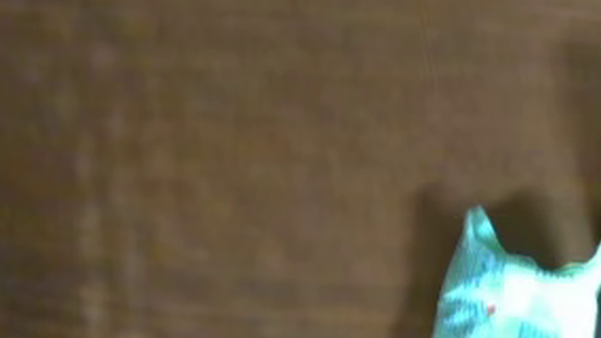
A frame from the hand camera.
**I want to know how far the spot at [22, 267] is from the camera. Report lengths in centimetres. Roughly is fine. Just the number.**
36

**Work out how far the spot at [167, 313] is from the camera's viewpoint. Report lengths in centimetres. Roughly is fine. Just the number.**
35

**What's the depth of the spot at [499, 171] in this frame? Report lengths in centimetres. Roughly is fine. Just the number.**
34

